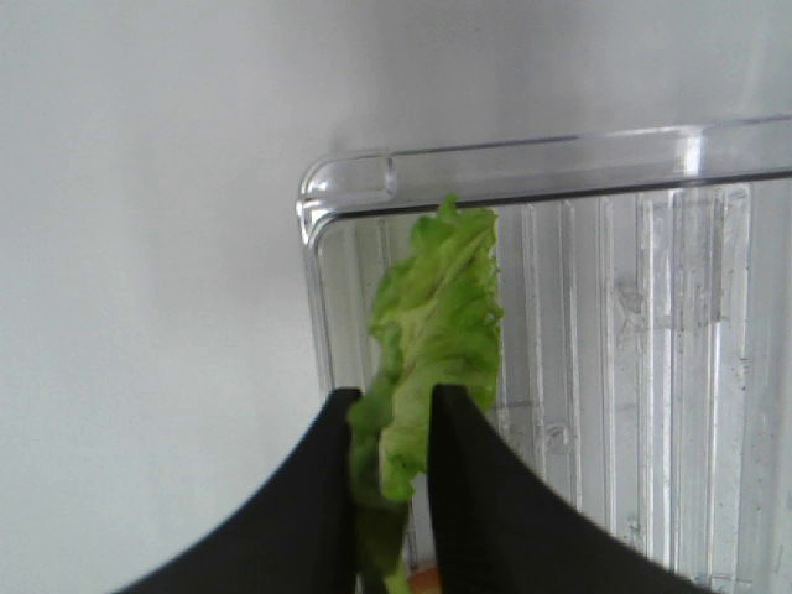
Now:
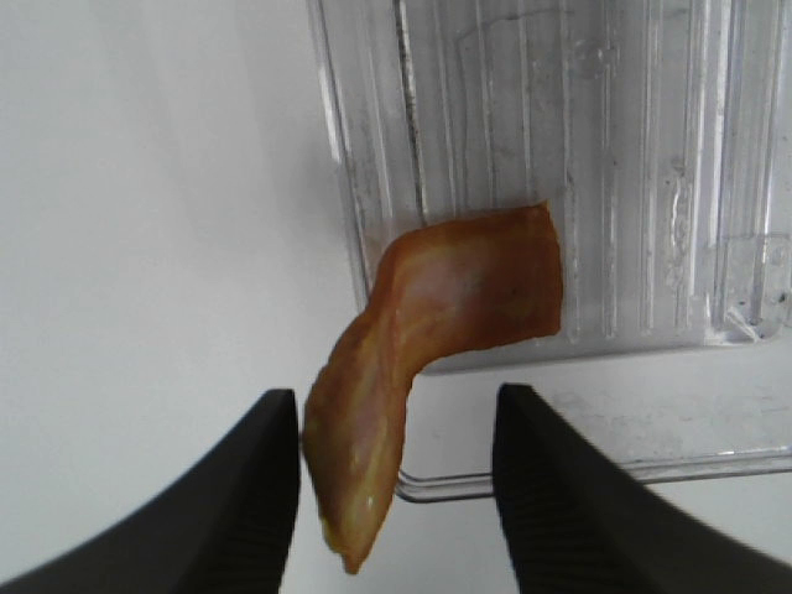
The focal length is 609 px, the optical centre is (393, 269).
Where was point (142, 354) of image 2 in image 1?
out of view
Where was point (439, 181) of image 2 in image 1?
[430, 531]
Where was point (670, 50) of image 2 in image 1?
[622, 436]
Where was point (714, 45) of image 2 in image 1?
[658, 434]
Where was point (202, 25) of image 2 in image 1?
[230, 411]
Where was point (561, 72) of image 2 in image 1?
[533, 450]
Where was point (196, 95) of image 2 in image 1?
[219, 463]
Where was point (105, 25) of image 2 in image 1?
[145, 410]
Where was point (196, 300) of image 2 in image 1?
out of view
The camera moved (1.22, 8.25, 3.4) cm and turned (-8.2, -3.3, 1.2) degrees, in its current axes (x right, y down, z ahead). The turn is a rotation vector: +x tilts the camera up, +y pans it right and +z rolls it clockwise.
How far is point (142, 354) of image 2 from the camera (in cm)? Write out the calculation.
In image 1: out of view, so can't triangulate
Depth by eye ~ 20.0 cm
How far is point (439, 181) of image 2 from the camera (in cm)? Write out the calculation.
In image 1: (430, 531)
Lens distortion: small
Without the rotation = (430, 531) rotated by (8.2, 3.3, -1.2) degrees = (467, 433)
Parallax in y = 433 - 181 = 252 px
Pixels from centre = 433 - 269 = 164 px
Depth = (focal length * move down - pixels from centre * move ahead) / parallax = (609 * 8.25 - 164 * 3.4) / 252 = (5024.25 - 557.6) / 252 = 4466.65 / 252 = 17.7 cm
